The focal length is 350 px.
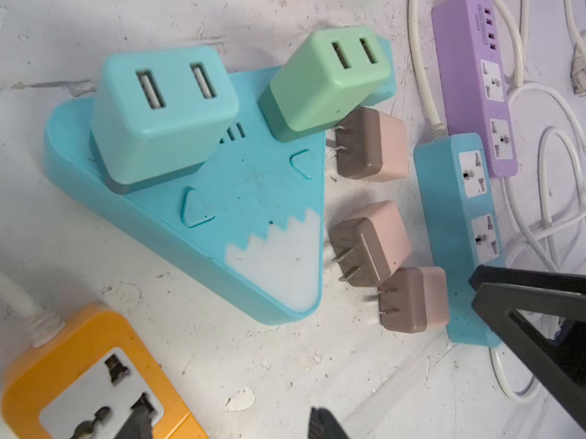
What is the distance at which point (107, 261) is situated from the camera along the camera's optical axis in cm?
15.7

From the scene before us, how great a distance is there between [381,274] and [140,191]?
160 mm

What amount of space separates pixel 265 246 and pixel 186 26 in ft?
0.423

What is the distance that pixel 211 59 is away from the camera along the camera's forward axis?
0.115 meters

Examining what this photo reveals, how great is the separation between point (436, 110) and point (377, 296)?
16.0 cm

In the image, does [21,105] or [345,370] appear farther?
[345,370]

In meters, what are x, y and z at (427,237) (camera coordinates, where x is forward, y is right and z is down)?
(0.320, 0.109, 0.015)

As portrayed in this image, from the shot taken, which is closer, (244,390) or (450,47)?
(244,390)

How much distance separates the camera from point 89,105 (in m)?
0.131

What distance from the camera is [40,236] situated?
0.140m

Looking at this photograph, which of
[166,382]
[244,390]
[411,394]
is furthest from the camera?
[411,394]

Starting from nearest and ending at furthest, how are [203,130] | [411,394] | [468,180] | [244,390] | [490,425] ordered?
[203,130] < [244,390] < [411,394] < [468,180] < [490,425]

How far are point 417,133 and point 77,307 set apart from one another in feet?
0.952

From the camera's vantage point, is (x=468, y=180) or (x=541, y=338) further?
(x=468, y=180)

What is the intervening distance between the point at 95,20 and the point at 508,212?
0.416 m

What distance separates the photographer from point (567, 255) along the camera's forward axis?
486 millimetres

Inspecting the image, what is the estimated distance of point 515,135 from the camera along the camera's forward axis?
0.450 m

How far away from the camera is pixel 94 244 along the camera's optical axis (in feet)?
0.505

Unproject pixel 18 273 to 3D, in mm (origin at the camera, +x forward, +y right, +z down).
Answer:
(133, -116, 21)

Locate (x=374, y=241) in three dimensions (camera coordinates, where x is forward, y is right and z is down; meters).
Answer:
(0.236, 0.049, 0.013)

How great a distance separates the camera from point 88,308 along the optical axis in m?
0.142

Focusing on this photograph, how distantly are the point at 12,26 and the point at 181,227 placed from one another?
0.375 feet

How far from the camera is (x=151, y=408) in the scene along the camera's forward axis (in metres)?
0.134
